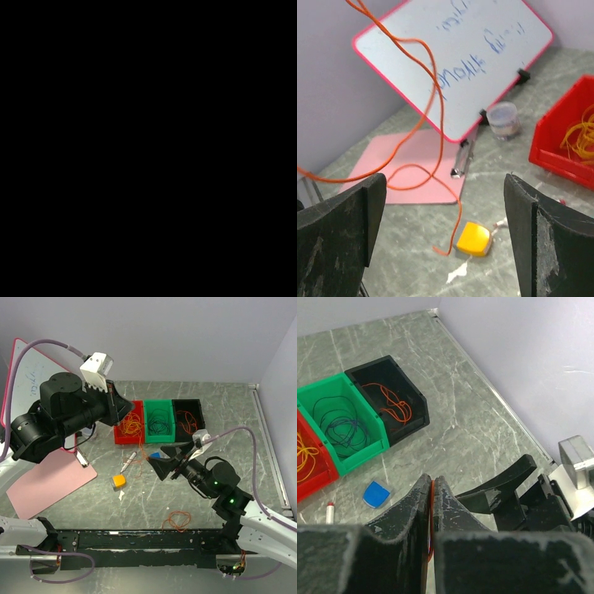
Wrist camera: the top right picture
Tell me the along-axis distance from the gripper's tips to the yellow block located at (473, 239). Use cm. Roughly is fine.
About 7 cm
Is the yellow block located at (473, 239) left or right of the robot hand?
Right
